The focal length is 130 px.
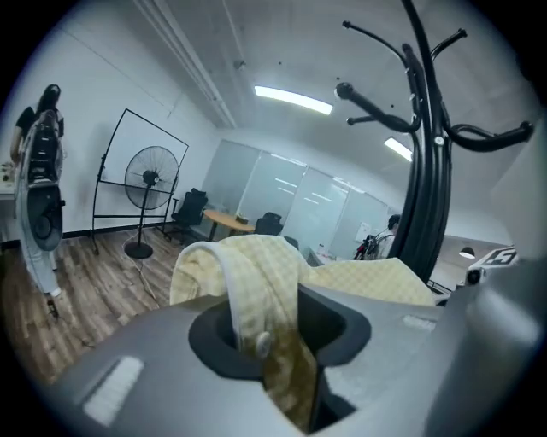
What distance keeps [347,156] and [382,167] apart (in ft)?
3.14

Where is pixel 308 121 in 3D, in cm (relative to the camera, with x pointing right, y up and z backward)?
(73.5, 219.1, -239.1)

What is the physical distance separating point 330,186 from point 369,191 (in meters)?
0.98

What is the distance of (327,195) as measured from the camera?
8.474 feet

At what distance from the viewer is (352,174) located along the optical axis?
2512mm

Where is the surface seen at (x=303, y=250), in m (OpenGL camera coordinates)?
(0.613, -0.642, -2.648)

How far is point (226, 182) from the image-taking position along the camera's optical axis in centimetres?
267.8

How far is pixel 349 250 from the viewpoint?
8.627 ft

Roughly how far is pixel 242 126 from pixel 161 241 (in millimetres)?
2919

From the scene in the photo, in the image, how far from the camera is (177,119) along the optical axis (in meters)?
1.54

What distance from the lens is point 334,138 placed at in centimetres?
243.0

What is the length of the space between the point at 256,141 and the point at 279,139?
1.618ft

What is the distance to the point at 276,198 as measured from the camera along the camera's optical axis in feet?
8.60

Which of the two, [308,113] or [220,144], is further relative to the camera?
[220,144]

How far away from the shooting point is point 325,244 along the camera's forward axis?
2.63 m

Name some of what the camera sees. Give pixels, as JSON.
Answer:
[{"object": "yellow checked garment", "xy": [256, 269]}]
